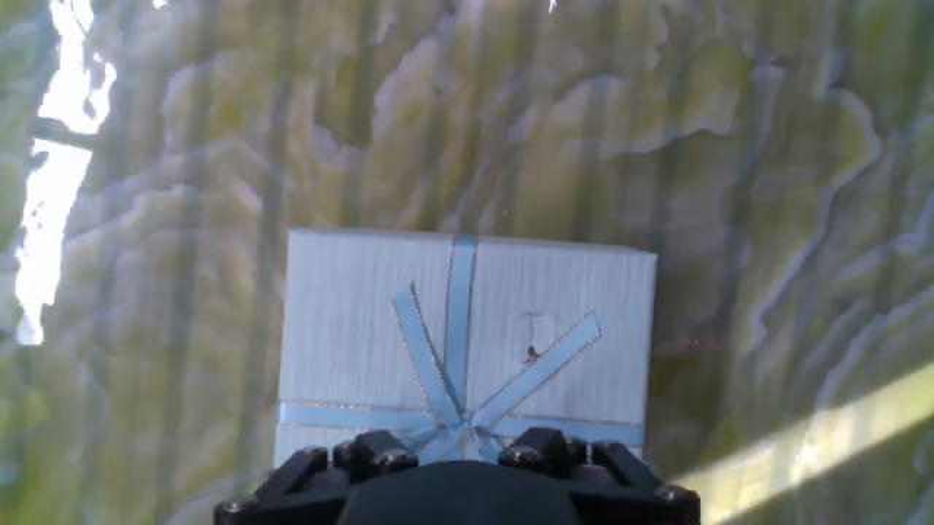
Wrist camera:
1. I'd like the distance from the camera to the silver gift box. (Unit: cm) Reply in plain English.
The depth is 25.4 cm.
